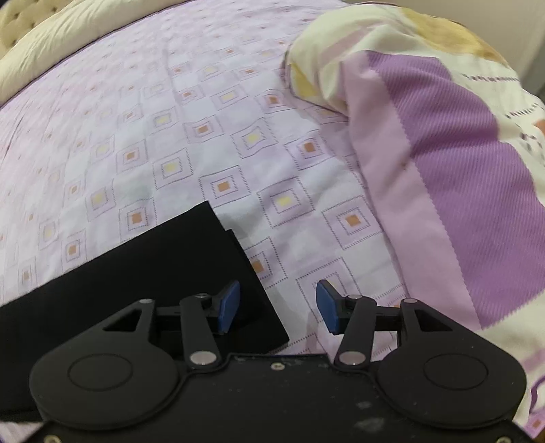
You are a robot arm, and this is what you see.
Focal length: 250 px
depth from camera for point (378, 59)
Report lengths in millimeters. 171
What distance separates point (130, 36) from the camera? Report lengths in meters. 0.365
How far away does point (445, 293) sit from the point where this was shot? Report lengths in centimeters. 14.0
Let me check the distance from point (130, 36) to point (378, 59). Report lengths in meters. 0.523
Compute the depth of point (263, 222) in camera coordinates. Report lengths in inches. 7.4
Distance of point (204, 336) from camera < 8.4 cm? Yes.
